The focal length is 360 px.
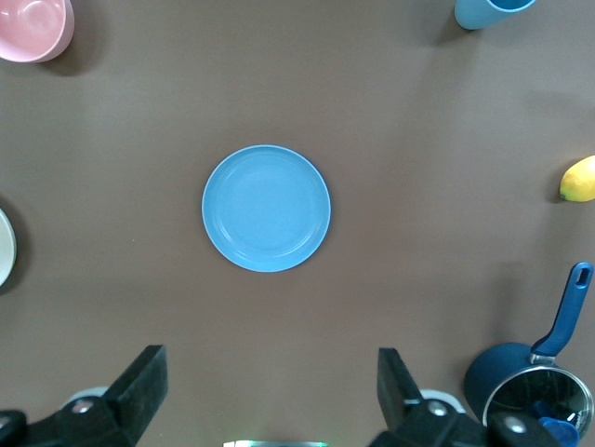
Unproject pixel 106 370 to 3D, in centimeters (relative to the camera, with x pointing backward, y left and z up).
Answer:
(-63.7, 34.5, -25.9)

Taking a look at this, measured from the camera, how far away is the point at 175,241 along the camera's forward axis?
0.59m

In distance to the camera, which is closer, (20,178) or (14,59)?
(14,59)

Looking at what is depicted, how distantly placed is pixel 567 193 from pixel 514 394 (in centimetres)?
32.1

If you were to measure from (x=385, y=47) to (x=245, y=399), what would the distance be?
2.065 ft

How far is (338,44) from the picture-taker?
20.74 inches

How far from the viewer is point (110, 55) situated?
532 millimetres

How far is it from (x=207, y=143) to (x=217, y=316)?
28.7 centimetres

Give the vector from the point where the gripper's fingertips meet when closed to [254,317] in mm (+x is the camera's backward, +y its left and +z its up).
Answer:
(-450, 67, -97)

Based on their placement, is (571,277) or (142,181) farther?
(142,181)

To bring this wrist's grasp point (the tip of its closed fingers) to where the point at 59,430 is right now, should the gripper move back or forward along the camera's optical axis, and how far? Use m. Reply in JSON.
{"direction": "back", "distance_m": 0.068}

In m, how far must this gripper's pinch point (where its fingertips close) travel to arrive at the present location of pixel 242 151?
0.42

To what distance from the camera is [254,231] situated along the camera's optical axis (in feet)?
1.89

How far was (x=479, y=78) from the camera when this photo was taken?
0.54 m

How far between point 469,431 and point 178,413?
2.225 feet

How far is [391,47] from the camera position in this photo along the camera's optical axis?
52.7cm

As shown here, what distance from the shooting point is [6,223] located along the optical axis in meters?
0.56

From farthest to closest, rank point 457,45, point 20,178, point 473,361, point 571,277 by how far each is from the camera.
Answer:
point 473,361
point 20,178
point 457,45
point 571,277

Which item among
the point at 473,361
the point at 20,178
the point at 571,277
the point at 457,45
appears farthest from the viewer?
the point at 473,361

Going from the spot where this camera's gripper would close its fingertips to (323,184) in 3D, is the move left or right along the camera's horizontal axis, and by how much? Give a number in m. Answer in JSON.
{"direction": "right", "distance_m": 0.046}

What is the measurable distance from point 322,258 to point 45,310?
0.49 m

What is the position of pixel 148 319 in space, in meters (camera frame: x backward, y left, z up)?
(-0.617, 0.261, -0.163)

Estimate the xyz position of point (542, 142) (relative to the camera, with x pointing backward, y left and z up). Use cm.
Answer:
(-55.3, -37.6, 12.7)

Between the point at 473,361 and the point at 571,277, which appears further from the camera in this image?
the point at 473,361

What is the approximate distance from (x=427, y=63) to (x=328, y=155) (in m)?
0.20

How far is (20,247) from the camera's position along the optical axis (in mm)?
592

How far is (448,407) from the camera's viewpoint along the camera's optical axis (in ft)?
0.34
